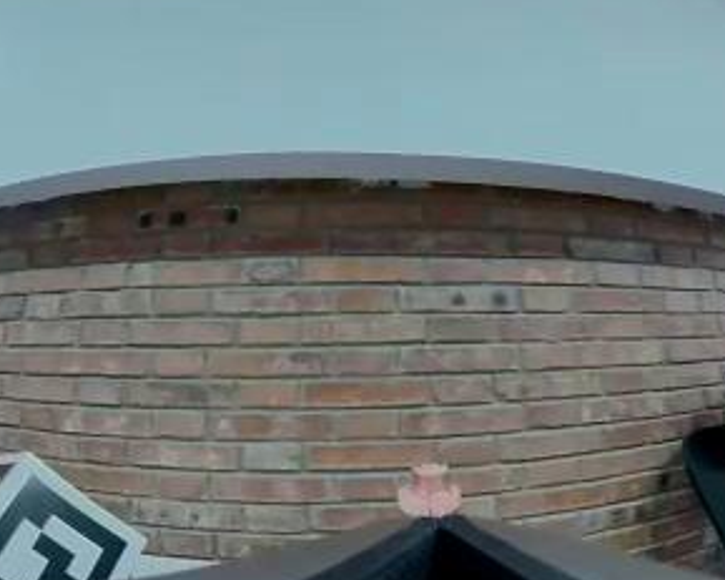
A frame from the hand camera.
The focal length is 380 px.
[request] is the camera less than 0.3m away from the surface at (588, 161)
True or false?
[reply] False
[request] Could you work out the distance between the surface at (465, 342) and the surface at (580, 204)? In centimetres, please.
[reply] 42.1
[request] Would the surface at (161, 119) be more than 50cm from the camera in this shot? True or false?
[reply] True
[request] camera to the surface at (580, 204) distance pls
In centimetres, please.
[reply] 75.6
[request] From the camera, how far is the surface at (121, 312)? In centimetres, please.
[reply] 74.9
